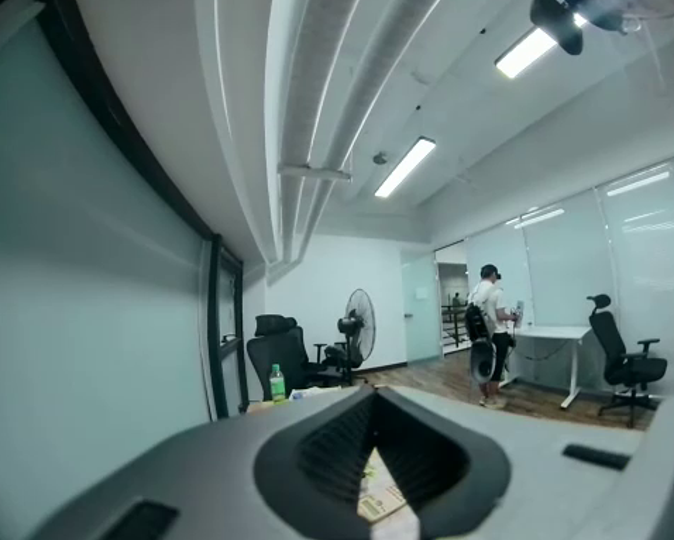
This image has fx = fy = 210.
| the spot at pixel column 403, row 334 behind the spot at pixel column 282, row 367 (depth) | 6.8ft |
| the spot at pixel column 398, row 360 behind the spot at pixel column 402, row 127 (depth) | 4.3ft |
| the spot at pixel column 278, row 312 behind the spot at pixel column 226, row 129 (depth) | 8.6ft |
| depth reading for the spot at pixel column 391, row 185 | 8.7ft |
| direct distance the spot at pixel column 391, row 185–the spot at pixel column 403, row 334 | 8.7ft |
